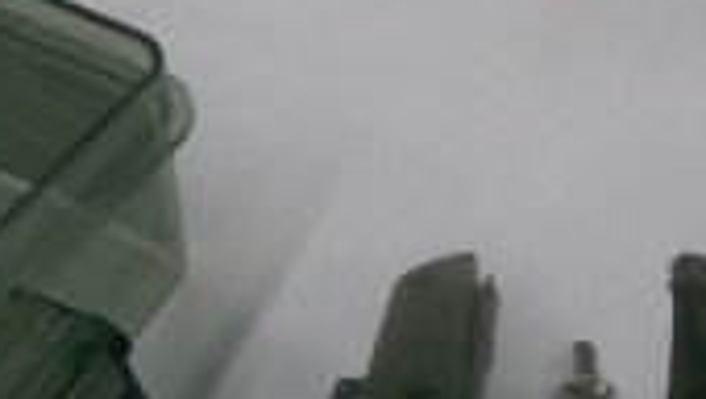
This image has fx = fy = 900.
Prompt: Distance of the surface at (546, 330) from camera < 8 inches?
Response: yes

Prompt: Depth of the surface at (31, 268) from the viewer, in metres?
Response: 0.090 metres

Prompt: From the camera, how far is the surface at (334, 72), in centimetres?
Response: 16.3 centimetres

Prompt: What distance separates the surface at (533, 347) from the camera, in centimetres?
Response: 13.1 centimetres

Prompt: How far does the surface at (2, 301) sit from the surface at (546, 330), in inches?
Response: 3.0 inches

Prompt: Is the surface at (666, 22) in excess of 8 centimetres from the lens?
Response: yes

